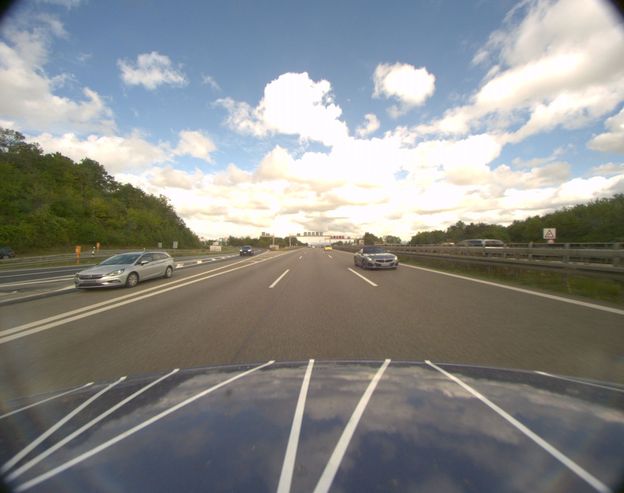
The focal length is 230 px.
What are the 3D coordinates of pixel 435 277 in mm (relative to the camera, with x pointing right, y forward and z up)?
(5553, 10128, -1412)

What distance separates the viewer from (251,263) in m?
21.4

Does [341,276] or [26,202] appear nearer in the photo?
[341,276]

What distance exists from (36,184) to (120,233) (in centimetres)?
1517

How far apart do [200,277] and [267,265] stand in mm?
6602

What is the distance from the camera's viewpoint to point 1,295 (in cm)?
926

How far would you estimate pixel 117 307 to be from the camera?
261 inches

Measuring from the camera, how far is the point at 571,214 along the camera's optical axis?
68720 mm

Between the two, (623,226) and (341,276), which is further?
(623,226)

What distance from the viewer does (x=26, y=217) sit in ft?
113

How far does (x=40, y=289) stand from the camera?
397 inches

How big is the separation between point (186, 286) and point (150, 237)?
65313 mm

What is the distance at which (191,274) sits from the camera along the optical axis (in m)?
14.3

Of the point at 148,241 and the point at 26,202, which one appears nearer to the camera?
the point at 26,202

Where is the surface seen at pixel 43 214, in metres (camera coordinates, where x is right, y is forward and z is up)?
(-42.78, 36.02, 5.06)

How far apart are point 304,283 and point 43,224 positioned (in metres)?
50.2

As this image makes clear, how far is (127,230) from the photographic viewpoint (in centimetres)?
5693

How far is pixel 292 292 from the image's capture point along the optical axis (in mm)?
7927

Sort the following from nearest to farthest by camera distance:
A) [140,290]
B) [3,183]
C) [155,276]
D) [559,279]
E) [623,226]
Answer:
[559,279]
[140,290]
[155,276]
[3,183]
[623,226]

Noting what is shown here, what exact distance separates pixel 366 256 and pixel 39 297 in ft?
50.5

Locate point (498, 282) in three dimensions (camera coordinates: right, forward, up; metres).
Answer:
(7.25, 8.72, -1.41)

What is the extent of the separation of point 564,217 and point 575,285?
9423 cm

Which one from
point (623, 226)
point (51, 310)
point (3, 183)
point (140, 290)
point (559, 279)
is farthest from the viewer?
point (623, 226)
